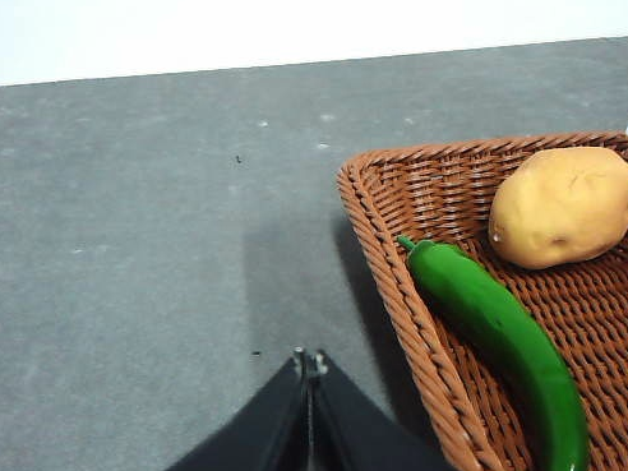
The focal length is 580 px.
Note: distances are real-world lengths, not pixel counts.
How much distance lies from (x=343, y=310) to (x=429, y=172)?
10.4 centimetres

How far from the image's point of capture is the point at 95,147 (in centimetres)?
54.2

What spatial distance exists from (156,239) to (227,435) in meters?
0.33

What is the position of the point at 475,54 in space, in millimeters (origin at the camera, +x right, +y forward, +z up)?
(210, 768, 236)

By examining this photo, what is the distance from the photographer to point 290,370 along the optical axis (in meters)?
0.12

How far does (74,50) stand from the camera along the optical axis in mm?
712

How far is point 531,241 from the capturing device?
0.31 metres

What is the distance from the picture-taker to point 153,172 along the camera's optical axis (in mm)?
492

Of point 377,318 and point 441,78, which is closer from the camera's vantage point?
point 377,318

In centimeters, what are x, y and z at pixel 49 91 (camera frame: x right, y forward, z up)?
(-31.1, 68.8, 17.0)

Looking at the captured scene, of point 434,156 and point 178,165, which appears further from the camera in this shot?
point 178,165

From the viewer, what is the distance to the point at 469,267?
287 millimetres

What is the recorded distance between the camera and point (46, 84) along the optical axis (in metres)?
0.71

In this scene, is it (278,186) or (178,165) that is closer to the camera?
(278,186)

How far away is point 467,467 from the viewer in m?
0.17

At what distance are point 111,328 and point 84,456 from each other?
0.278 ft

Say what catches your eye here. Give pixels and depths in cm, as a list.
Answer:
- wicker basket (428, 329): 21.9 cm

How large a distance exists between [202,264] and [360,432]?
0.29m
